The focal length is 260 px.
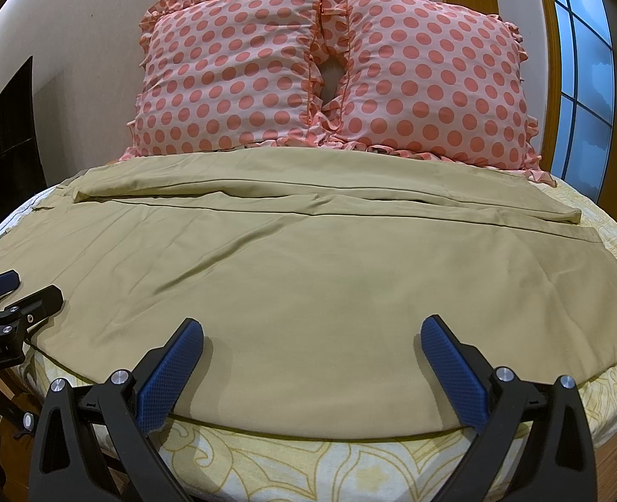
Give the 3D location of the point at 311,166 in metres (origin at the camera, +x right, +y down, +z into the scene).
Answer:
(0.003, -0.104, 0.313)

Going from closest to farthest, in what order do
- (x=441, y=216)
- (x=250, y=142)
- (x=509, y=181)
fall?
(x=441, y=216)
(x=509, y=181)
(x=250, y=142)

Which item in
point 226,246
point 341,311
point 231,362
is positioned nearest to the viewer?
point 231,362

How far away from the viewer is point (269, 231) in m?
0.193

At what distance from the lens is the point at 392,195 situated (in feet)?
0.771

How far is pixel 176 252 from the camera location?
0.552ft

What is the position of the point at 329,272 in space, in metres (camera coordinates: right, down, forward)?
(0.012, 0.013, 0.153)

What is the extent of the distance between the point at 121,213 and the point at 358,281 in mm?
254

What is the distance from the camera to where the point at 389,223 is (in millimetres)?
197

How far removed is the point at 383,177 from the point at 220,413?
0.273 m

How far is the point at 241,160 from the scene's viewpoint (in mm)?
355

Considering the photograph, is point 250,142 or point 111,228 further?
point 250,142

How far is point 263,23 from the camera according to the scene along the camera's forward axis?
1.202 ft

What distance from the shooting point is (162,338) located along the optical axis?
0.360ft

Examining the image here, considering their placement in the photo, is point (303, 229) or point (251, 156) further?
point (251, 156)

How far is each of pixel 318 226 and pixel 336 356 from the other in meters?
0.110

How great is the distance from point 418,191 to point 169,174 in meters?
0.283

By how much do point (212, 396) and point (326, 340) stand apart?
0.056 metres

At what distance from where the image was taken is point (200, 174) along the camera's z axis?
26.2 centimetres

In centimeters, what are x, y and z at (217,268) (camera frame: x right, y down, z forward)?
(-5.7, 1.1, 15.7)

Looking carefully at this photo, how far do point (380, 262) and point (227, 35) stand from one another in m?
0.531

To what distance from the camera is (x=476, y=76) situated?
31.3cm

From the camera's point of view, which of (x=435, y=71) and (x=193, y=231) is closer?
(x=193, y=231)
